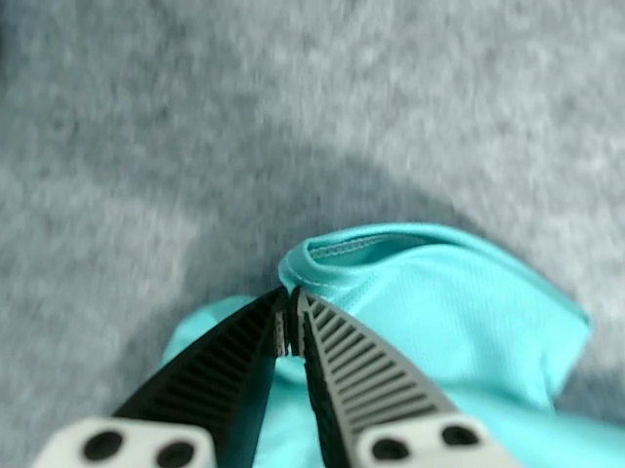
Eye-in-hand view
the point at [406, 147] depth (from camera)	0.126 m
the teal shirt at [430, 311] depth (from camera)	0.140 m
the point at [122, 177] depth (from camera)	0.131 m
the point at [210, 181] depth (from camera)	0.131 m
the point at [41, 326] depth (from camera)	0.155 m
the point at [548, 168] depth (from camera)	0.128 m
